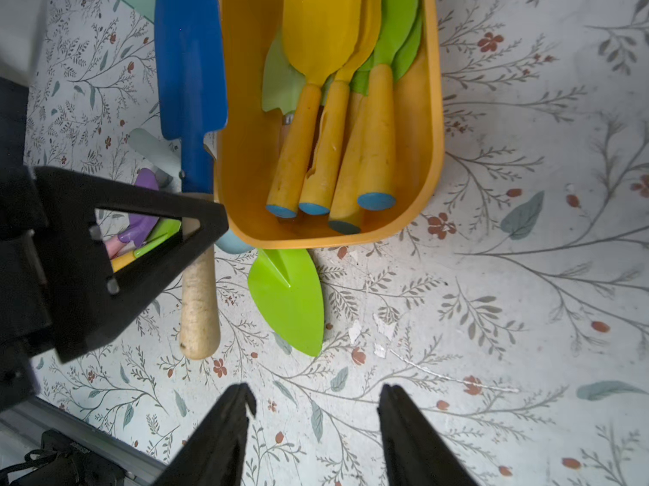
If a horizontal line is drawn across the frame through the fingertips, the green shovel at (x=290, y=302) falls above it.
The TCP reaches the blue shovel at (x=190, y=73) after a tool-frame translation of 7.3 cm left, 9.2 cm up and 12.3 cm forward.
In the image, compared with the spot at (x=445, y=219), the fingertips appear lower.
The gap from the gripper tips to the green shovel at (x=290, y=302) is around 17.3 cm.
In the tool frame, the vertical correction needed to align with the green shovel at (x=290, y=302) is 8.2 cm down.
